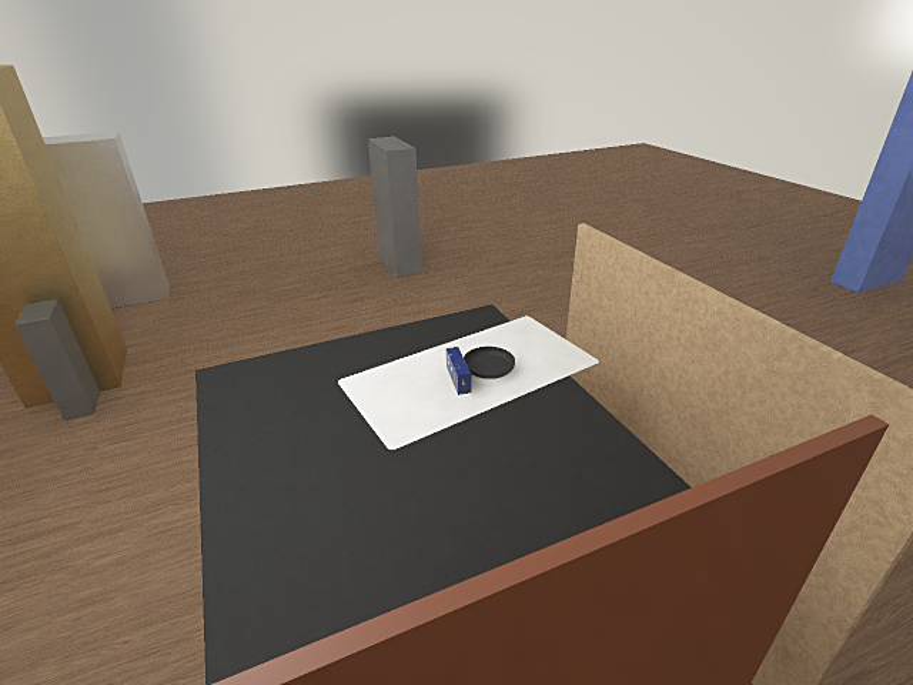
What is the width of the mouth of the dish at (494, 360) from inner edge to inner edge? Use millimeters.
117 mm.
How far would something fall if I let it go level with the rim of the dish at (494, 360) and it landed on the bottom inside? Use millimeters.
17 mm.
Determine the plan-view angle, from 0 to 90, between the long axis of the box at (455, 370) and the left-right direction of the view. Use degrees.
76 deg.
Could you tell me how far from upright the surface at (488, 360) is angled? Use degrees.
88 deg.
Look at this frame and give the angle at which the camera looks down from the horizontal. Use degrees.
32 deg.
